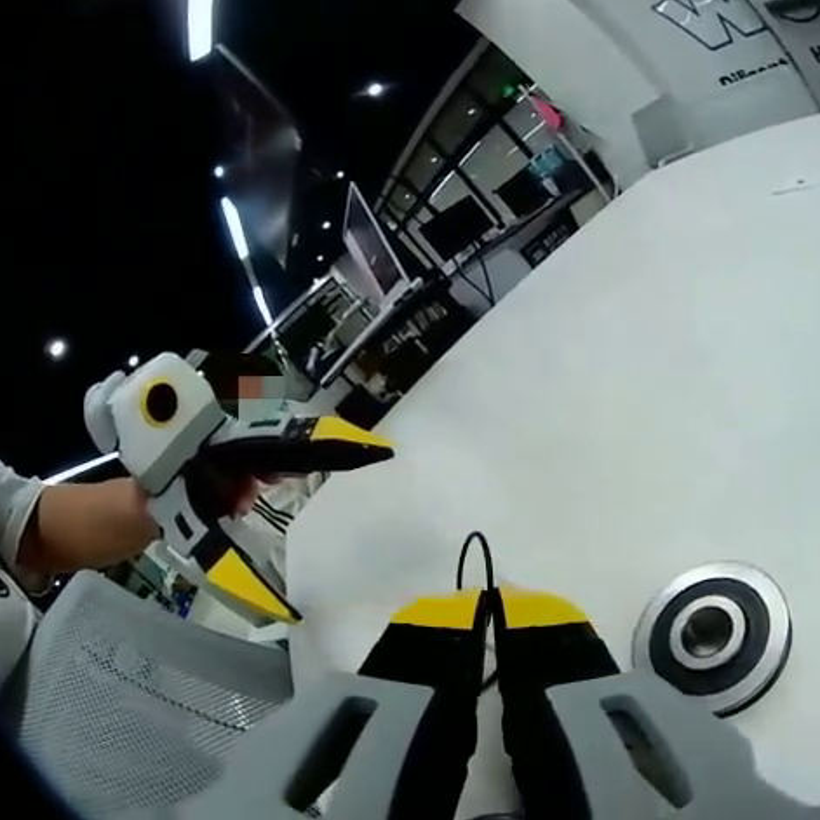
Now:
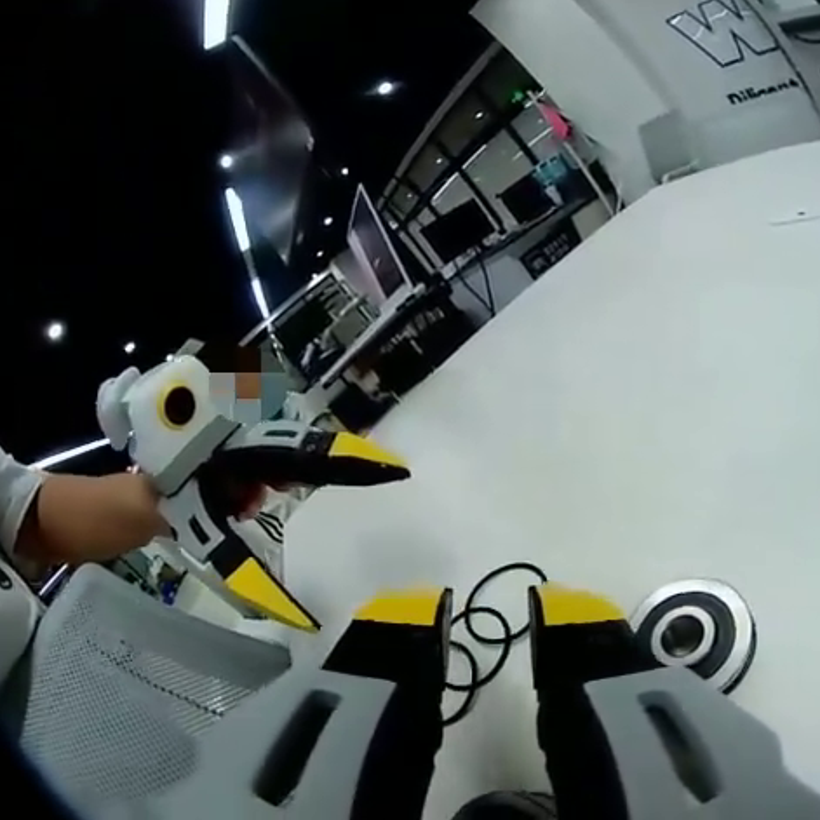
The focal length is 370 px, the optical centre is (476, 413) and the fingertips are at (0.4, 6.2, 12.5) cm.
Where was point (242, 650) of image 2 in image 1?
[248, 658]
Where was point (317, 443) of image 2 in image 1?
[300, 428]
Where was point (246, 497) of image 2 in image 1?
[236, 492]
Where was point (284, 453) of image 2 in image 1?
[269, 443]
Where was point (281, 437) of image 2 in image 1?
[265, 427]
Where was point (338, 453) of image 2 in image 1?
[320, 437]
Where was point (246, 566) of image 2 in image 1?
[226, 558]
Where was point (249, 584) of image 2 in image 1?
[231, 577]
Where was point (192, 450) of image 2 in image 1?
[177, 447]
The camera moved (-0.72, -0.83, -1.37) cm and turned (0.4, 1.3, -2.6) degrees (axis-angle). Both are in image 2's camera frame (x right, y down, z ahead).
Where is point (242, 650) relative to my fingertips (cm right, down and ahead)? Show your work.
Match in image 1: (248, 658)
Lens distortion: too large to triangulate
Depth by eye ≈ 19.5 cm
Right of the camera ≈ -17.8 cm
Down from the camera ≈ 18.0 cm
From the fingertips = (right, down, depth) − fingertips = (-17.8, 18.0, 19.5) − (0.4, 6.2, 12.5) = (-18.2, 11.8, 7.0) cm
Between the fingers? no
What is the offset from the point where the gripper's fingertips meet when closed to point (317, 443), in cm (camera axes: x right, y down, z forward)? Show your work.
Match in image 1: (300, 428)
Lens distortion: too large to triangulate
Depth by eye ≈ 20.2 cm
Right of the camera ≈ -9.3 cm
Down from the camera ≈ 1.7 cm
From the fingertips = (right, down, depth) − fingertips = (-9.3, 1.7, 20.2) − (0.4, 6.2, 12.5) = (-9.7, -4.5, 7.7) cm
Between the fingers? no
